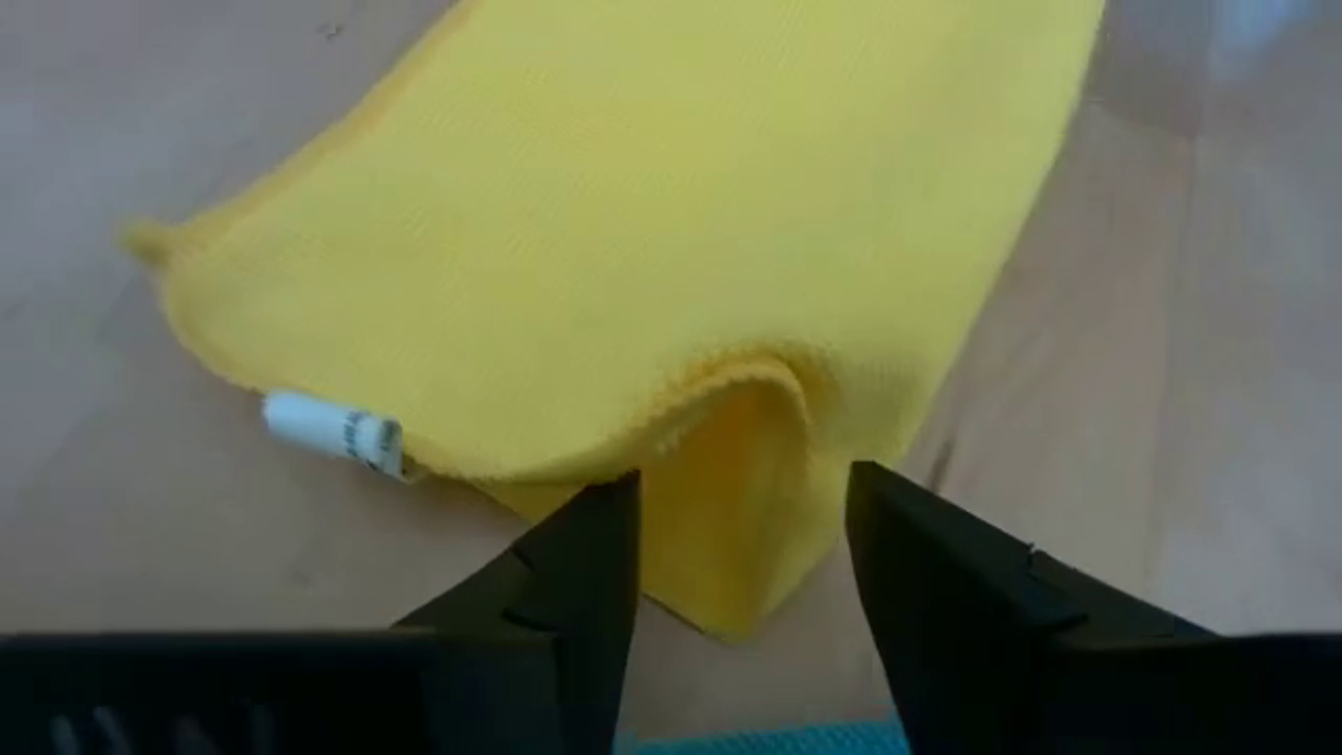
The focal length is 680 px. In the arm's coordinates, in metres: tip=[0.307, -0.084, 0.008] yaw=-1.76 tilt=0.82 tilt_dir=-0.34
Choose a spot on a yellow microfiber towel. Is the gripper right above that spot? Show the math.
Yellow microfiber towel: pixel (625, 252)
Spot straight below the gripper: (731, 513)
Error right in the image ~ -0.019 m
Error up in the image ~ 0.052 m
Image right, in the arm's axes = (cos(yaw), sin(yaw)) = (cos(-1.76), sin(-1.76)) = (-0.188, -0.982)
Image up, in the arm's axes = (-sin(yaw), cos(yaw)) = (0.982, -0.188)
Move = error right * image right + error up * image up = -0.019 * (-0.188, -0.982) + 0.052 * (0.982, -0.188) = (0.055, 0.009) m
Goal = tip + move = (0.307, -0.084) + (0.055, 0.009) = (0.362, -0.075) m
Length of the move = sqrt(0.055**2 + 0.009**2) = 0.056 m
Lined up (within 0.02 m)? 0.056 >= 0.02, so no
